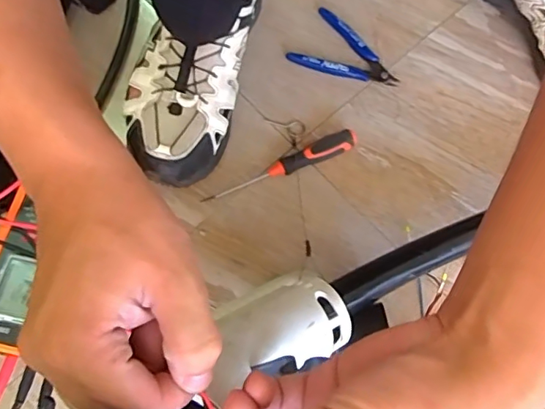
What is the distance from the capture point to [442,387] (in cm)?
19.8

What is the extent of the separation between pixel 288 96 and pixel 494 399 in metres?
0.430

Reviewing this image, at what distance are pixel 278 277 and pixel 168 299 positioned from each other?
273mm

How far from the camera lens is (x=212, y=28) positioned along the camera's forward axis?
44.1 cm

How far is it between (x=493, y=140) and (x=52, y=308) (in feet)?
1.667

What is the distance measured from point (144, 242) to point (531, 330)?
6.23 inches

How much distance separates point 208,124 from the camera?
502mm

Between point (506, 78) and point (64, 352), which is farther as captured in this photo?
point (506, 78)

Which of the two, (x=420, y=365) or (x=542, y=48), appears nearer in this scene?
(x=420, y=365)

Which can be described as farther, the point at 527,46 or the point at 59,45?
the point at 527,46

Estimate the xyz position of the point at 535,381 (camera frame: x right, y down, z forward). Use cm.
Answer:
(10.0, 6.7, 19.5)

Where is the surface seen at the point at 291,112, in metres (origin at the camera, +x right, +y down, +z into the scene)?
(0.020, -0.100, 0.565)

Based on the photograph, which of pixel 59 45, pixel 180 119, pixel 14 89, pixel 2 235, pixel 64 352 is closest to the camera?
pixel 64 352

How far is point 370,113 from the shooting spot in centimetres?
56.8

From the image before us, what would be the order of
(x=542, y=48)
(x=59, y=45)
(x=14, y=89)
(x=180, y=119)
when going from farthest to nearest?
(x=542, y=48), (x=180, y=119), (x=59, y=45), (x=14, y=89)

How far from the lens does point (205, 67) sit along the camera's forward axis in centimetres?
49.0

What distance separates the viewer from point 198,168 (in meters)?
0.517

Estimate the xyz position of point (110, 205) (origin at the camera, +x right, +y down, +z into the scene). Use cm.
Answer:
(-6.9, 0.0, 22.0)

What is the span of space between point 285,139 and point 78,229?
1.179 feet

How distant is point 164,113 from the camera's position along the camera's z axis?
0.499 metres

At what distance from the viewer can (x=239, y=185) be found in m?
0.533

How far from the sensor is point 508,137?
1.875ft

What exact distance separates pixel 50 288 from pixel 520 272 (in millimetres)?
189
